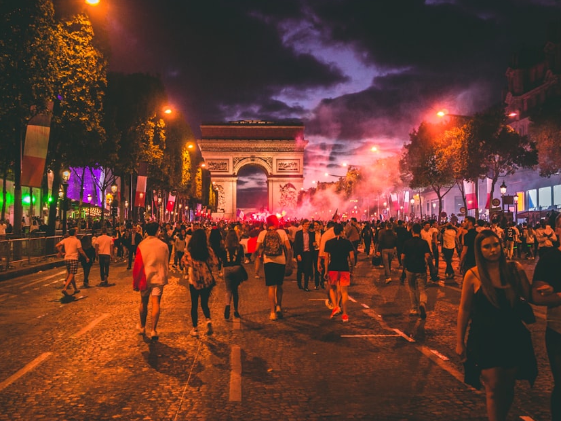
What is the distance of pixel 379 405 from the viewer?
545 centimetres

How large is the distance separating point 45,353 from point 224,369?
2684 mm

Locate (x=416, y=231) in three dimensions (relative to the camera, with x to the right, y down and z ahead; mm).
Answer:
(2567, 392, 10932)

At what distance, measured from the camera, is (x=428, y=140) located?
5470cm

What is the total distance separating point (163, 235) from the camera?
2315 cm

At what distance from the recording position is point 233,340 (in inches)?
339

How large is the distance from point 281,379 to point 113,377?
6.26 ft

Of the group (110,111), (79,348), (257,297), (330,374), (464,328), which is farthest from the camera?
(110,111)

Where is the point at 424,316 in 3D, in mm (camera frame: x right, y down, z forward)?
(2629, 1932, 10564)

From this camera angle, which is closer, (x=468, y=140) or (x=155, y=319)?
(x=155, y=319)

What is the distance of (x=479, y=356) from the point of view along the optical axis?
13.4 feet

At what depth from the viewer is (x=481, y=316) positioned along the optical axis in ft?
13.6

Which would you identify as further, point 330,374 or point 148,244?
point 148,244

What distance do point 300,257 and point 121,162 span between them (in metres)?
26.4

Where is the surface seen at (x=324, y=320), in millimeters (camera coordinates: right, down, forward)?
(802, 2012, 10464)

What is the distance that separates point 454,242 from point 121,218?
3766 cm

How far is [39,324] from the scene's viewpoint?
996 centimetres

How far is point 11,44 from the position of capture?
20.1 metres

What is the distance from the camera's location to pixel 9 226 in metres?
41.0

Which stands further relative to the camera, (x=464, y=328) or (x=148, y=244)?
(x=148, y=244)

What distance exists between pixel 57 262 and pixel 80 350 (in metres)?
18.8

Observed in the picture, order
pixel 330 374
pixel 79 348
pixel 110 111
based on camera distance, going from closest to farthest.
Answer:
pixel 330 374 → pixel 79 348 → pixel 110 111

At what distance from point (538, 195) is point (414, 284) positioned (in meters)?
51.1
